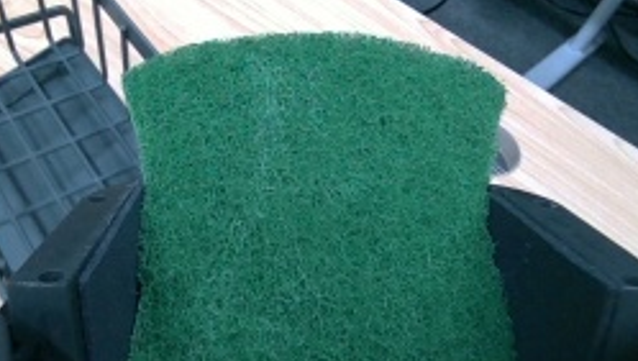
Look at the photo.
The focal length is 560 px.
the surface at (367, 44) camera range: 4in
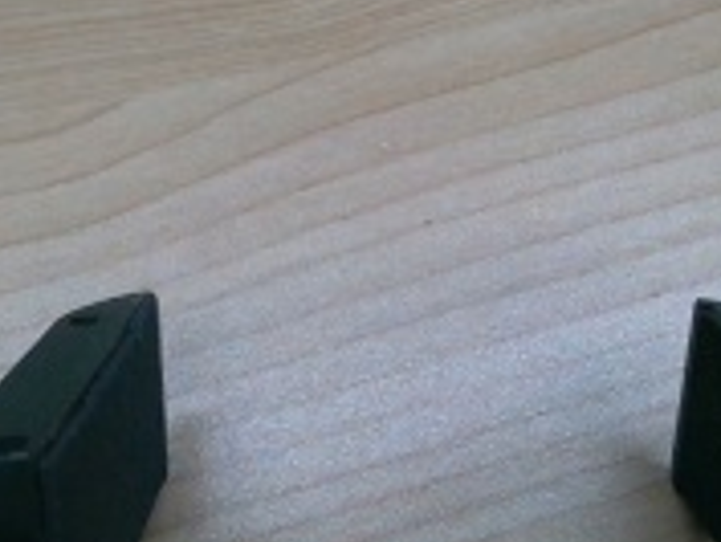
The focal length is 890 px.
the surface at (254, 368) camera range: 5in
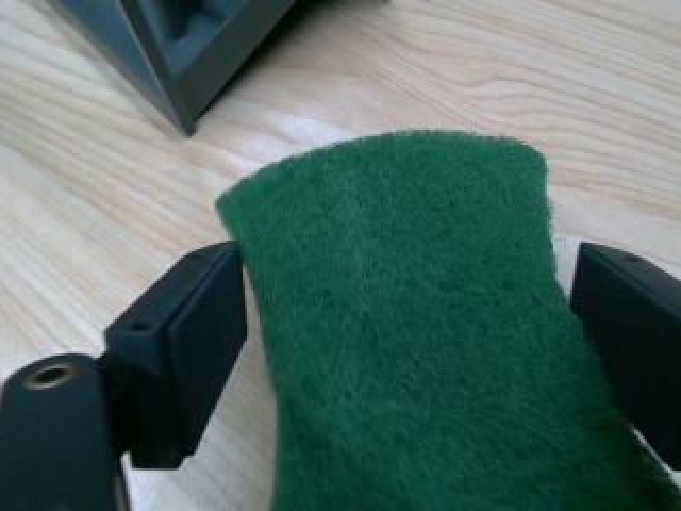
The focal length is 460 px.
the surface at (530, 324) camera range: 3in
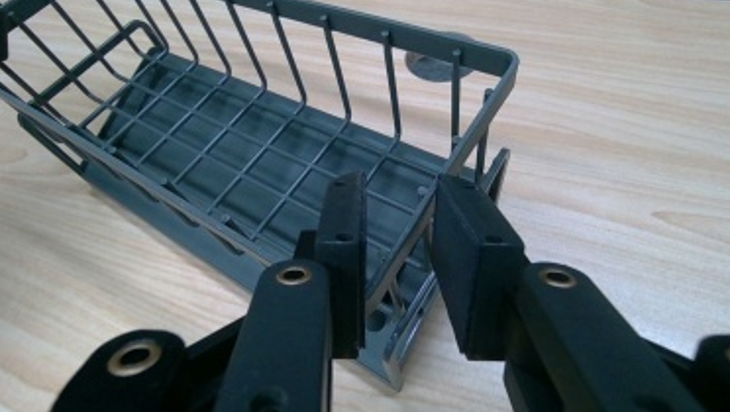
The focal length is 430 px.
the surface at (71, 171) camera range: 11in
